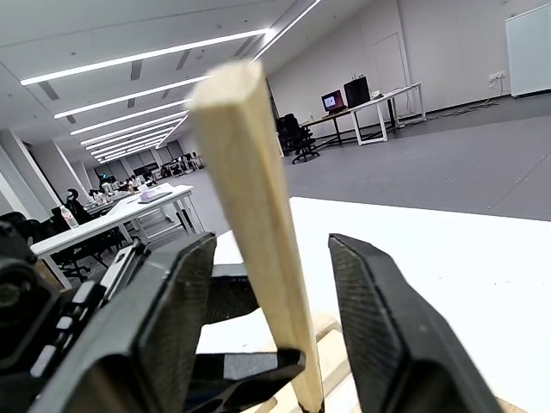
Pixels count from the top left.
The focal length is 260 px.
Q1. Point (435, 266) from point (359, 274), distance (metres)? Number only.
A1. 0.329

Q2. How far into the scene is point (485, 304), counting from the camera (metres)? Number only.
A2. 0.265

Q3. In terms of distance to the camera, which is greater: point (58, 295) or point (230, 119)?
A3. point (58, 295)

